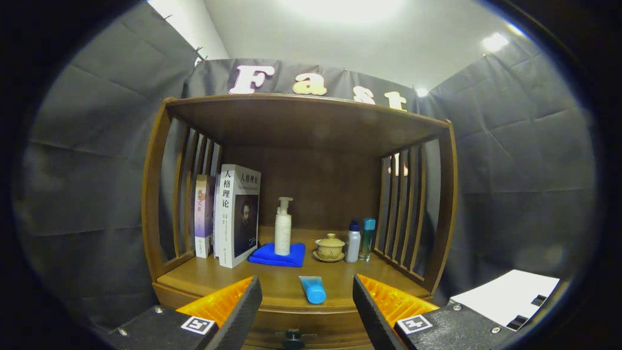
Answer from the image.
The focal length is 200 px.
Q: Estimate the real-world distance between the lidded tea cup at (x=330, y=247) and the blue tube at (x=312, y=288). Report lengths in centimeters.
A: 20.1 centimeters
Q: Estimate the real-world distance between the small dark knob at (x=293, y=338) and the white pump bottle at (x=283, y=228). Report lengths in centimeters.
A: 32.1 centimeters
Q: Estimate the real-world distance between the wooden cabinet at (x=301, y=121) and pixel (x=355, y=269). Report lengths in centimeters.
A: 41.6 centimeters
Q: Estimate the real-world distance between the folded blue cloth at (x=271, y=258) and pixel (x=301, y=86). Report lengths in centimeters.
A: 131.6 centimeters
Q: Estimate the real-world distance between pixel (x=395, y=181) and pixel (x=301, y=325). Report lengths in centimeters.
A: 47.6 centimeters
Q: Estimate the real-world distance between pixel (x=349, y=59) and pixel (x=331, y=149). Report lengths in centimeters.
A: 145.3 centimeters
